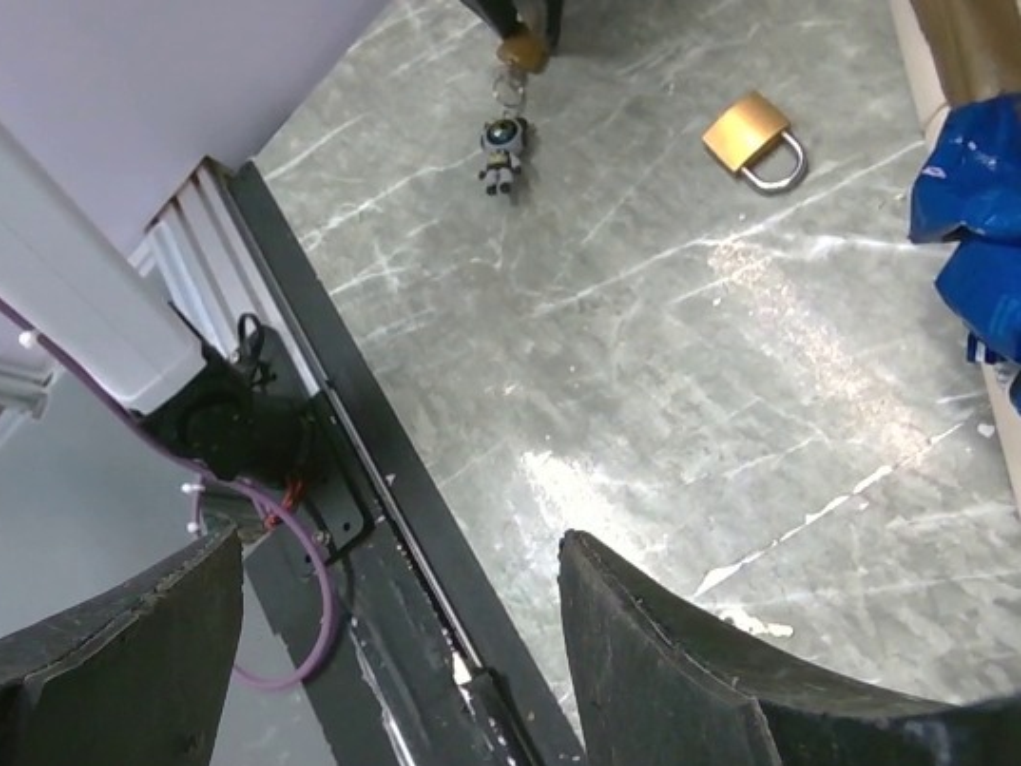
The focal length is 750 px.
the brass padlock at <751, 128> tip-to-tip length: 2 inches
